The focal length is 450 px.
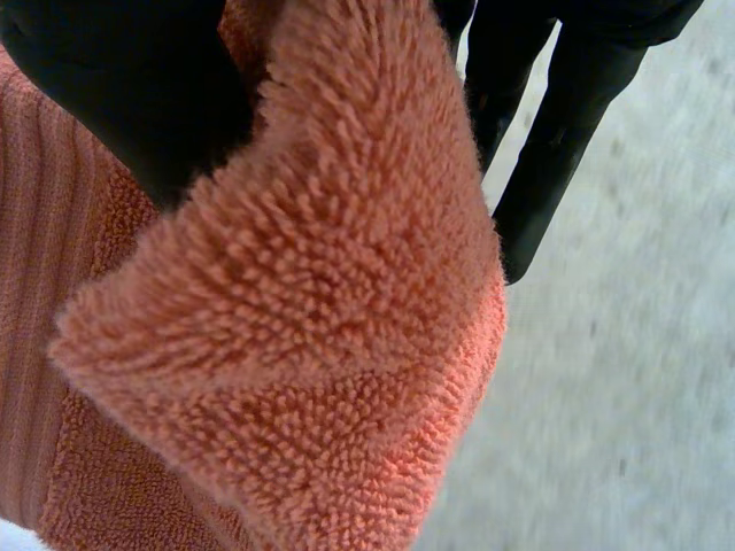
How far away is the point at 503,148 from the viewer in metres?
0.513

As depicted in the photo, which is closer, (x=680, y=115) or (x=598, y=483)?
(x=598, y=483)

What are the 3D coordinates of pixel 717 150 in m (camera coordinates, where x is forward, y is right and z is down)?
(0.531, 0.419, -0.143)

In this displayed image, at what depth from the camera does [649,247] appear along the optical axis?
1.619 ft

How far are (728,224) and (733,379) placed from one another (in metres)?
0.174

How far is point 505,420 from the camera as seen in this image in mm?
437

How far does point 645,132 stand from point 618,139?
0.124 ft

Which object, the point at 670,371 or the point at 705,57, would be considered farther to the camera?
the point at 705,57

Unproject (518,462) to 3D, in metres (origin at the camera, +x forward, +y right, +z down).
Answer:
(0.428, 0.147, 0.181)

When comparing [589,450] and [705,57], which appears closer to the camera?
[589,450]

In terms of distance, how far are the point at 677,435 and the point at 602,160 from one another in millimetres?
303

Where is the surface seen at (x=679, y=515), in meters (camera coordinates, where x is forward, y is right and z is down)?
(0.424, 0.298, 0.231)

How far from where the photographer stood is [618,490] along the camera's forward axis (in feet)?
1.399

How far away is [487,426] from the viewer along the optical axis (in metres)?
0.434

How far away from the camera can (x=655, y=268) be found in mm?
487

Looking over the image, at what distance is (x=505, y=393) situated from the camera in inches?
17.47

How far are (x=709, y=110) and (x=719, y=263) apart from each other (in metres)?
0.195

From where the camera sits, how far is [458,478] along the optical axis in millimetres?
421

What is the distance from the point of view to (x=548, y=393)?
17.56 inches

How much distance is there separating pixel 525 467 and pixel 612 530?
0.316 feet

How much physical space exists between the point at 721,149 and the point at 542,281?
28.9cm
